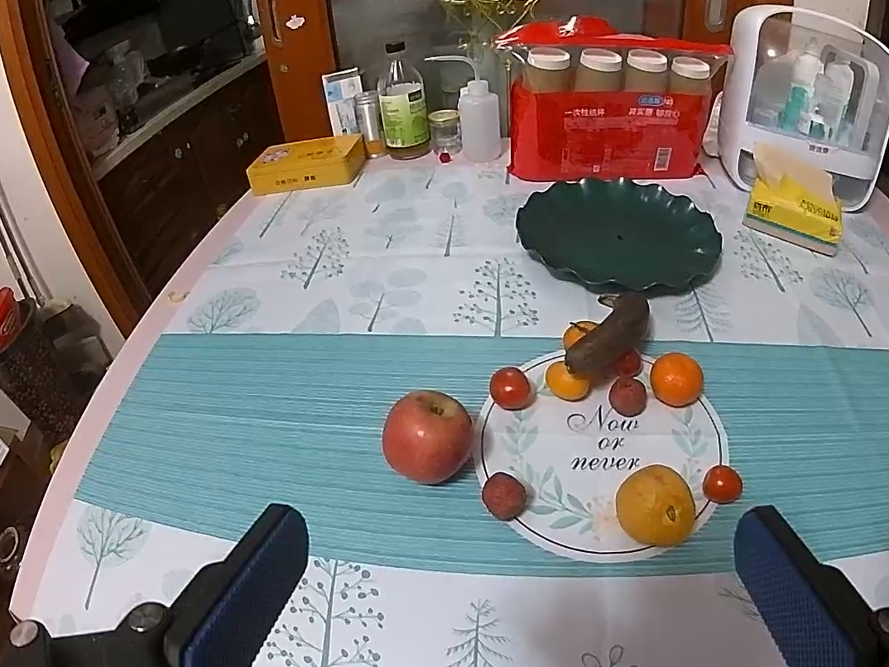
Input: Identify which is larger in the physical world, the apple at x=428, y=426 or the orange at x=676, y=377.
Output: The apple
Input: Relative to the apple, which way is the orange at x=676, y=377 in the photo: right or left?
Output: Right
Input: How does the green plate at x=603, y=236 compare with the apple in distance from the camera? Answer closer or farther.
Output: Farther
